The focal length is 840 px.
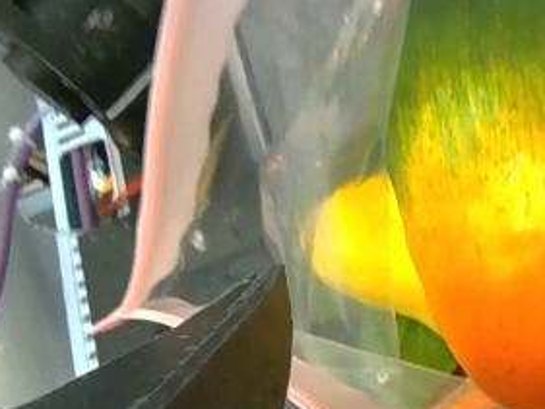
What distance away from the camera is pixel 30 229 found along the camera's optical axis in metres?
0.518

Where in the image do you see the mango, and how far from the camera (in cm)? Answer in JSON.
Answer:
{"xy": [532, 185], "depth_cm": 14.7}

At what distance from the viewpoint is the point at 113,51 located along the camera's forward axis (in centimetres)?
39.0

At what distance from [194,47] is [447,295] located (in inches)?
2.68

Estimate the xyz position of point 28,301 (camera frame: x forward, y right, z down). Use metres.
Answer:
(0.497, -0.127, 0.052)

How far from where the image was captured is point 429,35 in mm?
160

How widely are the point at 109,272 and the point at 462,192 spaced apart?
350 millimetres

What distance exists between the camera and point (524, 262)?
14.6 cm

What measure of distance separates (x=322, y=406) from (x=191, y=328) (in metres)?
0.062

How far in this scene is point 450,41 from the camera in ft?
0.518

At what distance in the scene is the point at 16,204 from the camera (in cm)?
52.8

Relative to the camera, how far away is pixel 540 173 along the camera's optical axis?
0.147 m

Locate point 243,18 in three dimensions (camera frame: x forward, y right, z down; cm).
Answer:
(17.2, -0.5, -3.7)

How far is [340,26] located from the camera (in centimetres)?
17.0

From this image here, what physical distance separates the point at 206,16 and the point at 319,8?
0.022 metres
